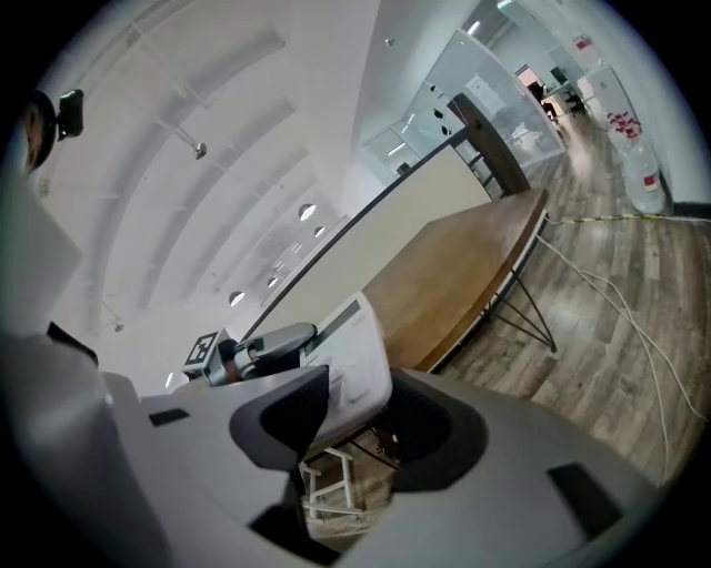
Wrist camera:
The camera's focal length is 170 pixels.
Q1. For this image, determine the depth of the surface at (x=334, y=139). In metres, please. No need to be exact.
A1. 2.53m

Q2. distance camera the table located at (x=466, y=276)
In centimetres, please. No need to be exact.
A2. 31cm

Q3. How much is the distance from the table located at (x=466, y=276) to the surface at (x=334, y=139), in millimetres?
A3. 3535mm

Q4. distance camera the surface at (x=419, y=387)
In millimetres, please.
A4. 69mm

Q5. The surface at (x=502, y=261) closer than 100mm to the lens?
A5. no

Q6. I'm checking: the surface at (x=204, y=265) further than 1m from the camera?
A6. yes

